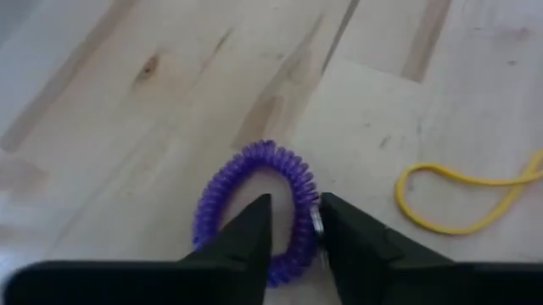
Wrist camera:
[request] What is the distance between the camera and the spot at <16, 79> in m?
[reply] about 0.141 metres
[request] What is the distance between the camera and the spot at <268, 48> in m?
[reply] about 0.131 metres
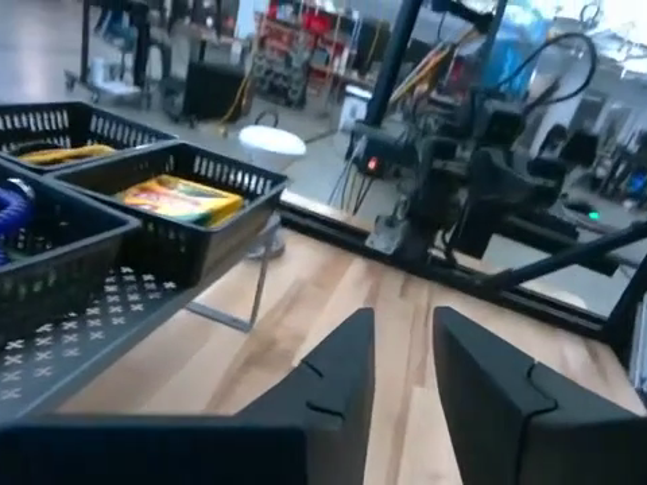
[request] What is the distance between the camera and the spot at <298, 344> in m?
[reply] about 0.497 metres
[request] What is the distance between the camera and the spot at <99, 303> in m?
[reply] about 0.268 metres
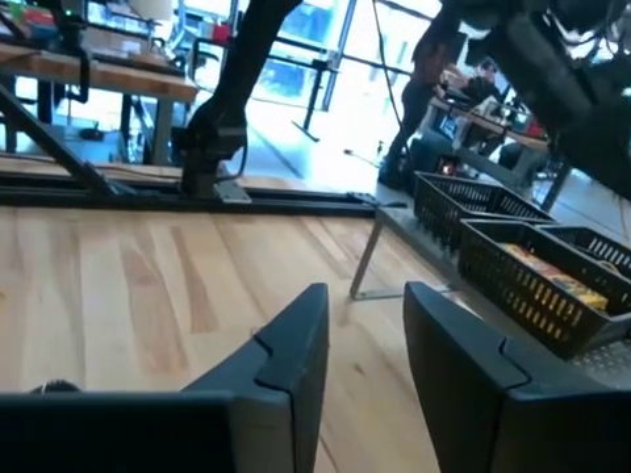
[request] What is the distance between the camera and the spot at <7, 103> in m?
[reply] about 0.526 metres
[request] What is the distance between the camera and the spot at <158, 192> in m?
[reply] about 0.676 metres
